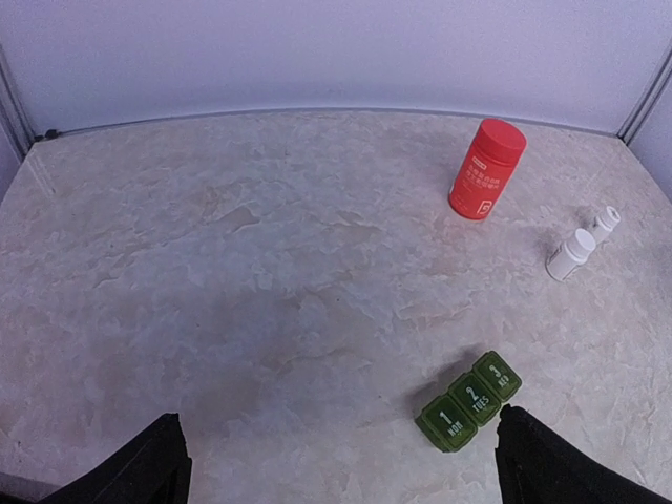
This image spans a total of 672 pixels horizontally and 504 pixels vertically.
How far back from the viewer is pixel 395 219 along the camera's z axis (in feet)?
1.264

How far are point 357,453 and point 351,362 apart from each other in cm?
7.3

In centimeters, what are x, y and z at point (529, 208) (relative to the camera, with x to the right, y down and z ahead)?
(24.6, -5.7, 42.9)

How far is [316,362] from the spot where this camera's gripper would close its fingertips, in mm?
196

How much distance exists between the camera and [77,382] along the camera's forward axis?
24.3 cm

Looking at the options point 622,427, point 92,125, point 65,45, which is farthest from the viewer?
point 92,125

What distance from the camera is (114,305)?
0.954 ft

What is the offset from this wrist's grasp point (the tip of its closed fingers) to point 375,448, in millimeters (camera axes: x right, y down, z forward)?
(27, 95, 154)

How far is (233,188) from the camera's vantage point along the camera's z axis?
0.388 meters

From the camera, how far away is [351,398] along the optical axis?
0.888 ft

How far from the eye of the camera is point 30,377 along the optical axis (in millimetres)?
235

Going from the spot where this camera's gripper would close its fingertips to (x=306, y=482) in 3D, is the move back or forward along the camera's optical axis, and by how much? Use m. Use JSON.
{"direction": "forward", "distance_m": 0.134}

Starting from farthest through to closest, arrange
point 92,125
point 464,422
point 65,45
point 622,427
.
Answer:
point 92,125 > point 65,45 > point 622,427 > point 464,422

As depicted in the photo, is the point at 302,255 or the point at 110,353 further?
the point at 302,255

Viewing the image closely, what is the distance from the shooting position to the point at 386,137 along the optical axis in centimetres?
47.4

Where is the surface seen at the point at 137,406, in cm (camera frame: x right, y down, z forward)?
(-15.5, 12.0, 24.2)

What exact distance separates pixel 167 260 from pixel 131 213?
0.269 ft

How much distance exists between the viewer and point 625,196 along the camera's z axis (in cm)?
49.0

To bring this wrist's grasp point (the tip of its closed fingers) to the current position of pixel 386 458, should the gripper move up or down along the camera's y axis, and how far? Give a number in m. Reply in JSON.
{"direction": "down", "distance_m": 0.101}

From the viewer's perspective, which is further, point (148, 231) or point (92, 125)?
point (92, 125)

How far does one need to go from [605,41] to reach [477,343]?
59.8 centimetres

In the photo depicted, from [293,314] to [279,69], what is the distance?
344mm

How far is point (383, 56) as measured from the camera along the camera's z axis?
472mm

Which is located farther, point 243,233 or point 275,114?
point 275,114

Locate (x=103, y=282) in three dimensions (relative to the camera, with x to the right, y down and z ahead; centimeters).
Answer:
(-22.0, 2.8, 30.1)

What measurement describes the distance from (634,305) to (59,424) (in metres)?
0.616

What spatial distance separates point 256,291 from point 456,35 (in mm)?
445
